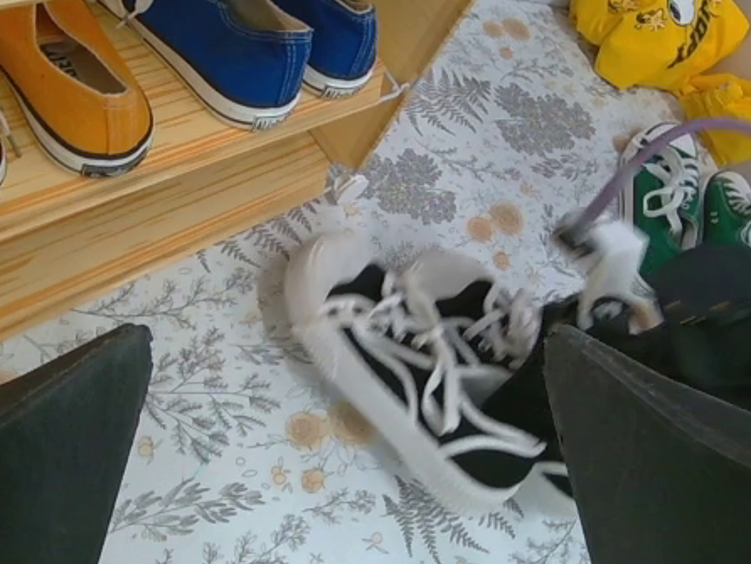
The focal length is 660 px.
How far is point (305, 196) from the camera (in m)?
0.60
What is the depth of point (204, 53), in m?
0.41
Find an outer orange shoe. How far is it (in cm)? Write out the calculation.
Position in the image: (81, 96)
Edge pixels: (25, 108), (115, 48)
Size in the image = √((115 - 25)² + (108 - 48)²) = 108 px
Physical size ≈ 5.9 cm
Depth = focal length × physical size / size in the image = 660 × 5.9 / 108 = 36.1 cm
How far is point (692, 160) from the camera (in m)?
0.77
